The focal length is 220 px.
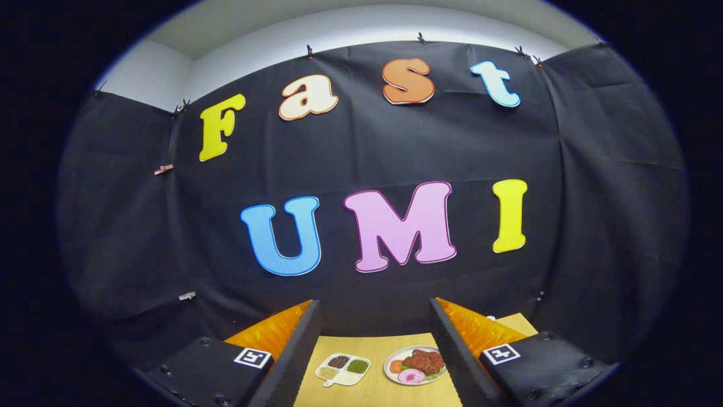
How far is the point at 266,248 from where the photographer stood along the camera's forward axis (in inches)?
29.33

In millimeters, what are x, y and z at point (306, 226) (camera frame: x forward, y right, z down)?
(724, -187, 86)

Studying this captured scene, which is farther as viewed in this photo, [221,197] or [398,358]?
[221,197]

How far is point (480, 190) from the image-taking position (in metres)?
0.664

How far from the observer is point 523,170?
64.2 cm

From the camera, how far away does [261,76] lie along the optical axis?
2.339ft

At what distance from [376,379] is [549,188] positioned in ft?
3.287

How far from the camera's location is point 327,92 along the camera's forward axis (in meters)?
0.695

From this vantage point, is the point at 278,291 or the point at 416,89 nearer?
the point at 416,89

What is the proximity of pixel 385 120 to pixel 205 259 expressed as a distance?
1.002 metres

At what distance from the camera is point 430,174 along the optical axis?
678 millimetres

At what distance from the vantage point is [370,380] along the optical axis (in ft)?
1.447

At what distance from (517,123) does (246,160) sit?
1047 millimetres

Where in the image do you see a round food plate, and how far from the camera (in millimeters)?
[414,365], 459 millimeters

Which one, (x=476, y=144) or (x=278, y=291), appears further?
(x=278, y=291)

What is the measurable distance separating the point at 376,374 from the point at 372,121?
0.936 meters

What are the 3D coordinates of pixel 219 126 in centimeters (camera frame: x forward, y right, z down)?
(73.4, -60.4, -38.4)

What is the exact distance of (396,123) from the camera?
68.0 cm
